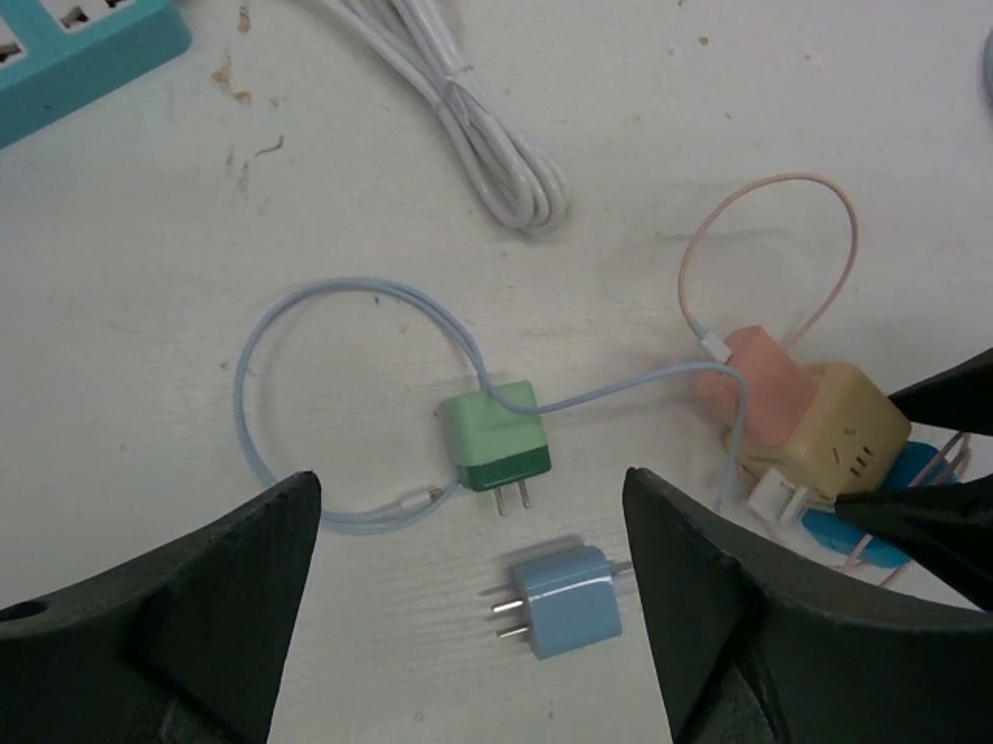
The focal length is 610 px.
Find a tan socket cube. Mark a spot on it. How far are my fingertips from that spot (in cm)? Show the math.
Where the fingertips would meet: pixel (473, 476), depth: about 14.8 cm
Tan socket cube: pixel (849, 437), depth: about 28.4 cm
Forward = object depth - fingertip depth = 28.4 - 14.8 = 13.6 cm
Right of the fingertips: about 17.1 cm
Down from the fingertips: about 0.4 cm
Straight-line distance = sqrt(forward^2 + right^2 + down^2) = sqrt(13.6^2 + 17.1^2 + 0.4^2) = 21.9 cm
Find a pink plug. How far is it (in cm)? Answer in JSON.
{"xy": [781, 386], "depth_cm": 28.6}
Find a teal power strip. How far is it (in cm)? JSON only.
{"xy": [67, 50], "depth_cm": 25.2}
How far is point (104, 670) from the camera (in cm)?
6.5
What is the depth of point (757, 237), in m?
0.351
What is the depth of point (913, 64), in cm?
38.9
